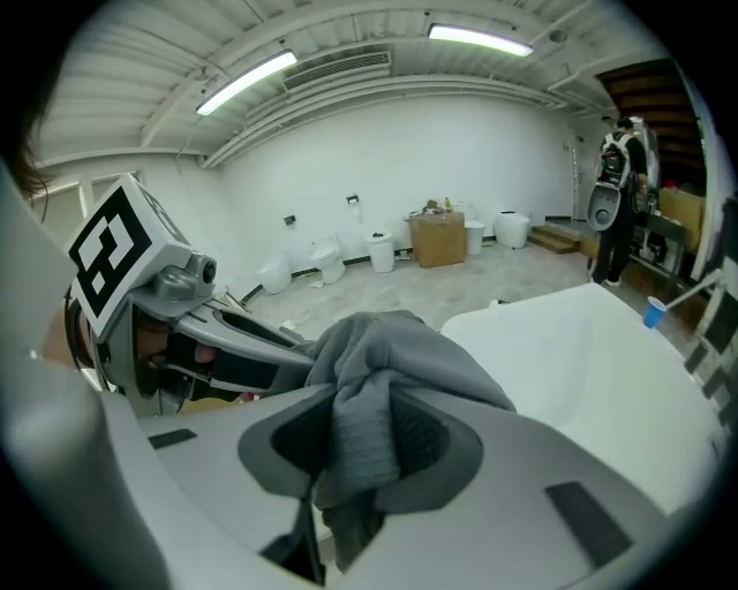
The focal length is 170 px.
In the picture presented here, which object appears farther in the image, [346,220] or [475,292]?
[346,220]

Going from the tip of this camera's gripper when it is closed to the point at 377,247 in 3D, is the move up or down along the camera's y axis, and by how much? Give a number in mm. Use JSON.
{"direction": "up", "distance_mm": 736}

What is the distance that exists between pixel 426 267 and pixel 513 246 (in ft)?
5.077

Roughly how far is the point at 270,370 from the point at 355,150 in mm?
3026

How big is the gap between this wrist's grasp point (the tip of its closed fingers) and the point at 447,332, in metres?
0.395

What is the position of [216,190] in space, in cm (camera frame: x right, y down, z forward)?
(-258.2, -190.8, 217.4)

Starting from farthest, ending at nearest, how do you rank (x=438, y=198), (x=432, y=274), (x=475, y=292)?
1. (x=438, y=198)
2. (x=432, y=274)
3. (x=475, y=292)

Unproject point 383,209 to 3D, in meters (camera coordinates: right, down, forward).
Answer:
(0.286, -1.431, 2.539)

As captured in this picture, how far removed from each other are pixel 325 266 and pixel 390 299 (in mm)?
1133

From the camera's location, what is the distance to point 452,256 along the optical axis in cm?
204.4

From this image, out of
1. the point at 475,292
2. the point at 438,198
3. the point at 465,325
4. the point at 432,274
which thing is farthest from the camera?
the point at 438,198

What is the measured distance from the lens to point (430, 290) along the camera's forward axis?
168.1cm

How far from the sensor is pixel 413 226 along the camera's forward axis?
2.255 meters

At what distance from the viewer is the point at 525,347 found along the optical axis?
0.375 meters

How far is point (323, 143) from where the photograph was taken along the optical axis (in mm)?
2059

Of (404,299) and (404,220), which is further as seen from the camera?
(404,220)

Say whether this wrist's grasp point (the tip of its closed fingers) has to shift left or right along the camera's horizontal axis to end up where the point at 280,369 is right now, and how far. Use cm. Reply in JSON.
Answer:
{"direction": "left", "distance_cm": 4.9}

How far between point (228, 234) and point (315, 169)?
1872mm

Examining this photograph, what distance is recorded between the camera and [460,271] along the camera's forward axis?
1.882 metres

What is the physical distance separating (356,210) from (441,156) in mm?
1548

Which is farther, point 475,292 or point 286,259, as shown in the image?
point 286,259

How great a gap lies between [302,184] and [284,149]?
26.90 inches

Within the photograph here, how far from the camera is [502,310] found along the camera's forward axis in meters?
0.433

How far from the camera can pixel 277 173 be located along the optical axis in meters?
2.290

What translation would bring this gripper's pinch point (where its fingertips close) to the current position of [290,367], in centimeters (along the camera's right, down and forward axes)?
(-4.4, -0.8, 0.3)

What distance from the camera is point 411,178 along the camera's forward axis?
226.0 centimetres

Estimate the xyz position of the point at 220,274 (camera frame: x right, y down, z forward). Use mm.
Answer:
(-2381, -424, 2388)
